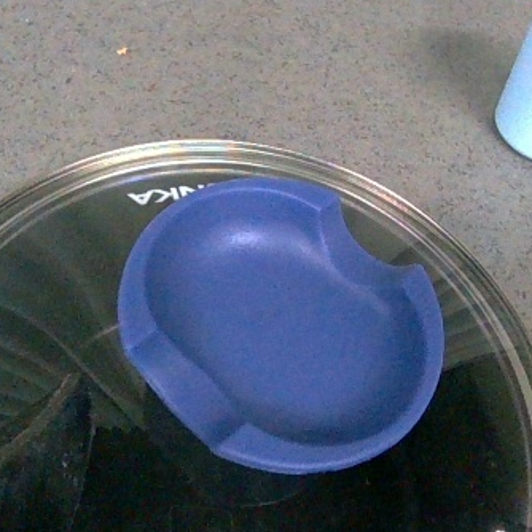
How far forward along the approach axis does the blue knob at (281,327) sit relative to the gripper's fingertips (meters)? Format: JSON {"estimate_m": 0.022}
